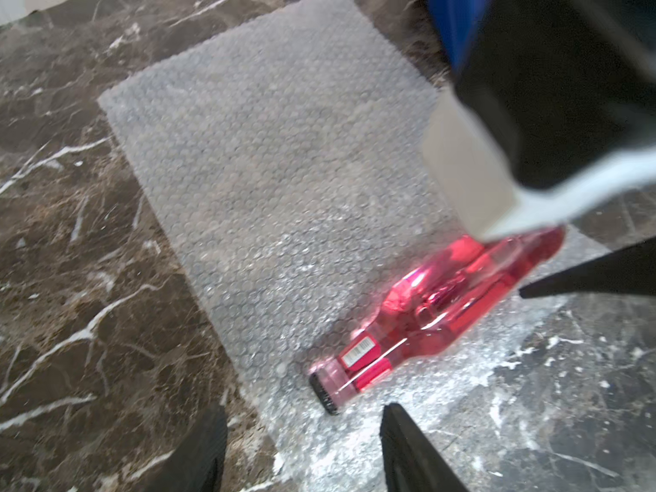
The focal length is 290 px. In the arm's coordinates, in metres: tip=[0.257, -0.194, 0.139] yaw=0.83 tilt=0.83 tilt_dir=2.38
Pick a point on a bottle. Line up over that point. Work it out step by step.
Bottle: at (433, 304)
Going straight down, the gripper lands at: (300, 394)
Offset right in the picture ≈ 0.088 m
Offset up in the picture ≈ 0.053 m
Picture right, in the arm's axes = (cos(yaw), sin(yaw)) = (cos(0.83), sin(0.83)) = (0.675, 0.738)
Picture up, in the arm's axes = (-sin(yaw), cos(yaw)) = (-0.738, 0.675)
Move = offset right × picture right + offset up × picture up = 0.088 × (0.675, 0.738) + 0.053 × (-0.738, 0.675) = (0.020, 0.101) m
New position = tip + move = (0.257, -0.194) + (0.020, 0.101) = (0.277, -0.093) m
Length of the move = √(0.020² + 0.101²) = 0.103 m
Lined up before moving (within 0.02 m)? 0.103 ≥ 0.02, so no
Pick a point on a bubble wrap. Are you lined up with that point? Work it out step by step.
Bubble wrap: at (270, 127)
Going straight down, the gripper lands at: (300, 394)
Offset right in the picture ≈ -0.030 m
Offset up in the picture ≈ 0.231 m
Picture right, in the arm's axes = (cos(yaw), sin(yaw)) = (cos(0.83), sin(0.83)) = (0.675, 0.738)
Picture up, in the arm's axes = (-sin(yaw), cos(yaw)) = (-0.738, 0.675)
Move = offset right × picture right + offset up × picture up = -0.030 × (0.675, 0.738) + 0.231 × (-0.738, 0.675) = (-0.191, 0.134) m
New position = tip + move = (0.257, -0.194) + (-0.191, 0.134) = (0.066, -0.060) m
Length of the move = √((-0.191)² + 0.134²) = 0.233 m
Lined up (within 0.02 m)? 0.233 ≥ 0.02, so no
